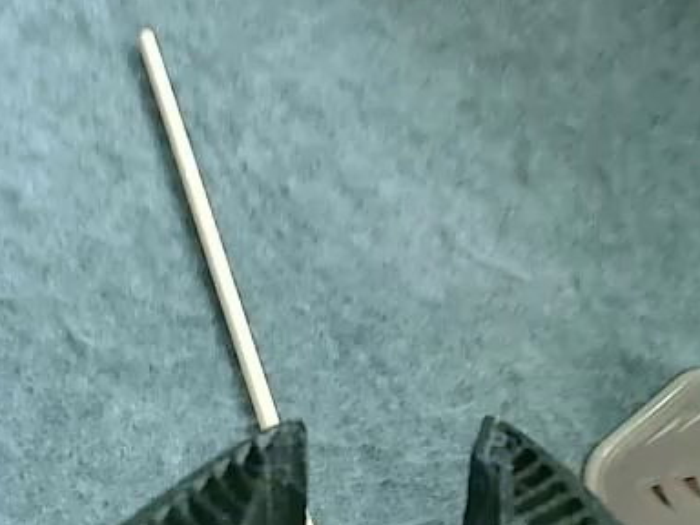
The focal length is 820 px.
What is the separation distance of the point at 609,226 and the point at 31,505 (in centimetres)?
20.2

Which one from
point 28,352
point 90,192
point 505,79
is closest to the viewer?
point 28,352

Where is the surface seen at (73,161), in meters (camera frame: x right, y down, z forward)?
(-0.084, -0.031, 0.252)

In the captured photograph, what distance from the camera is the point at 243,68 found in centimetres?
28.0

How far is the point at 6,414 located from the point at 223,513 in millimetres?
135

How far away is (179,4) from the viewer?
0.285 meters

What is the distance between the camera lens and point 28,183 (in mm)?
246

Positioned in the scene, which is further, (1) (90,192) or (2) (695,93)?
(2) (695,93)

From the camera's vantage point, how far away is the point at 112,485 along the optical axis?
21.5 centimetres

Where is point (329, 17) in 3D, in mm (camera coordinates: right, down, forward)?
(-7, -88, 298)

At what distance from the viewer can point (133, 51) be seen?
0.273 m

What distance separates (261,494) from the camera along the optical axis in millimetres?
110

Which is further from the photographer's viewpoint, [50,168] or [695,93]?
[695,93]

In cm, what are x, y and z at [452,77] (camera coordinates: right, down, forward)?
(3.7, -6.7, 29.9)

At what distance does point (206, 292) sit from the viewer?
0.798ft

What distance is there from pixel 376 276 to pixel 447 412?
4.8cm

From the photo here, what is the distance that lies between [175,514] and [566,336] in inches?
7.34

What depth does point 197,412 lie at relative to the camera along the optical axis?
22.8cm

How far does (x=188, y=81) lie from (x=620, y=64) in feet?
0.543

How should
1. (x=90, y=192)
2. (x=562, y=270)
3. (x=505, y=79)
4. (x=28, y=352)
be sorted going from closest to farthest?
(x=28, y=352) → (x=90, y=192) → (x=562, y=270) → (x=505, y=79)

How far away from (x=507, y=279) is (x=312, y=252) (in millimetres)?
65

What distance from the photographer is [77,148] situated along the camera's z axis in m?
0.254

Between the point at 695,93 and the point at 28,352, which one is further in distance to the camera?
the point at 695,93
